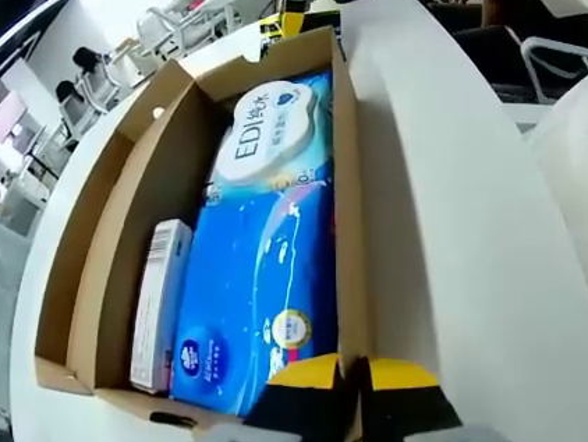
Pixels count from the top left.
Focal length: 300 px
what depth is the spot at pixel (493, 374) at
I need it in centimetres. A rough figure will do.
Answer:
Somewhere near 12 cm.
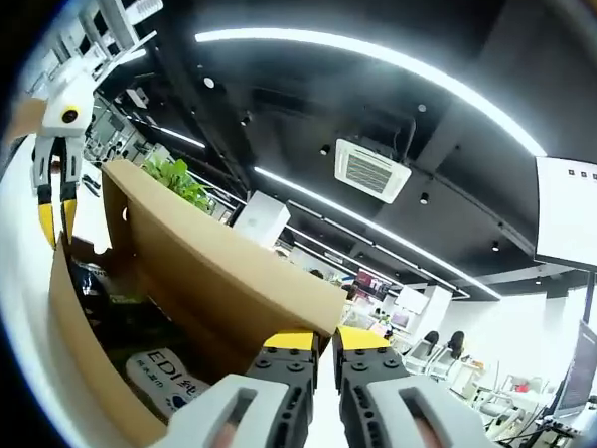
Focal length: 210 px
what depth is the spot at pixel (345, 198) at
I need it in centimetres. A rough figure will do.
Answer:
Somewhere near 388 cm.
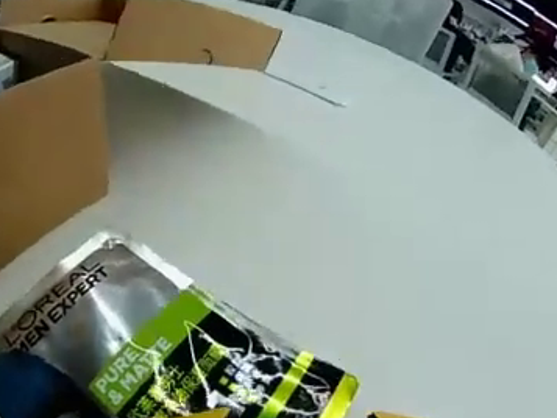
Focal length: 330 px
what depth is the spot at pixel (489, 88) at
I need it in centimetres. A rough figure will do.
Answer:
Somewhere near 183 cm.
